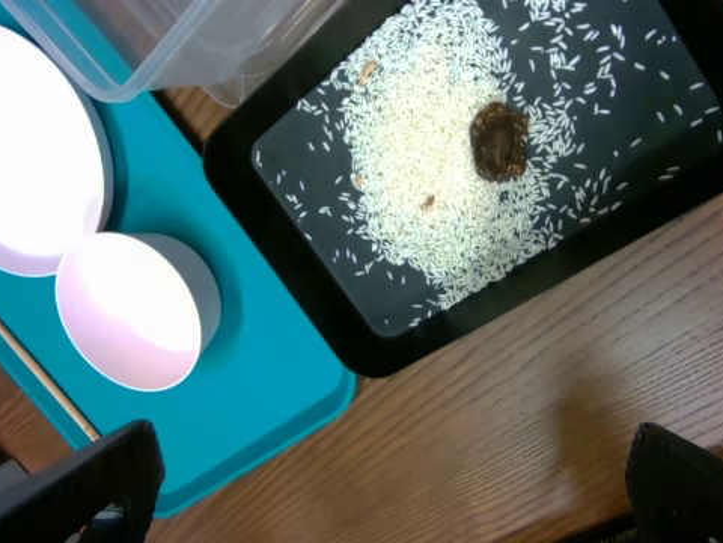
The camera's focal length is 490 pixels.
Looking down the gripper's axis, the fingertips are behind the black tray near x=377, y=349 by 22cm.
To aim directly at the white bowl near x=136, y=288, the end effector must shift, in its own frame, down.
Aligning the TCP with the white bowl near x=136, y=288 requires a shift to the left.
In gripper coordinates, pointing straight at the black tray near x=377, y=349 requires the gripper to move down.
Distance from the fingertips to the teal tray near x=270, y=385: 32cm.
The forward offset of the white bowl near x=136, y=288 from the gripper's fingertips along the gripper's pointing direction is 27cm.
